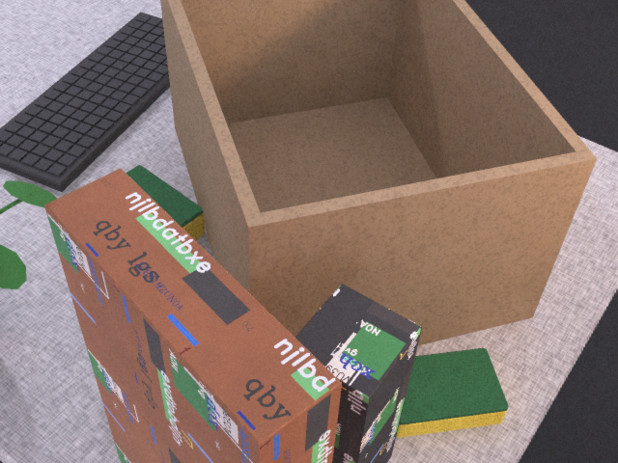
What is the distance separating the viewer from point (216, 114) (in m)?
0.676

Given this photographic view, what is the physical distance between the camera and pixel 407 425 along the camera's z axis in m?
0.697

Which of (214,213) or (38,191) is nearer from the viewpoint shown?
(38,191)

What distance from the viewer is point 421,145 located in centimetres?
97.7

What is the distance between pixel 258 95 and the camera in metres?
0.992

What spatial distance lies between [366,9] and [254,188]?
25.8cm

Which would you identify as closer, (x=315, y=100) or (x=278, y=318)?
(x=278, y=318)

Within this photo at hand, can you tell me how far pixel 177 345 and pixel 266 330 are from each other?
4.5 cm

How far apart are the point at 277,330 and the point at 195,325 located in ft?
0.139

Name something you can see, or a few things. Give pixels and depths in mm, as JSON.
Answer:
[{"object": "keyboard", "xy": [88, 106], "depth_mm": 1000}]

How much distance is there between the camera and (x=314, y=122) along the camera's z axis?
1.016m

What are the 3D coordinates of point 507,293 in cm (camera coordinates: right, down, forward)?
(19.4, 6.1, 76.4)

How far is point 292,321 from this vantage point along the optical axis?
0.688 meters

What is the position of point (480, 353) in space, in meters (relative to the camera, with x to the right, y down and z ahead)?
(0.163, 0.116, 0.744)

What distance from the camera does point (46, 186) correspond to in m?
0.921

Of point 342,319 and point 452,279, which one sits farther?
point 452,279

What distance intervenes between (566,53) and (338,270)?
2.408m

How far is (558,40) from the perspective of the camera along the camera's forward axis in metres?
2.844
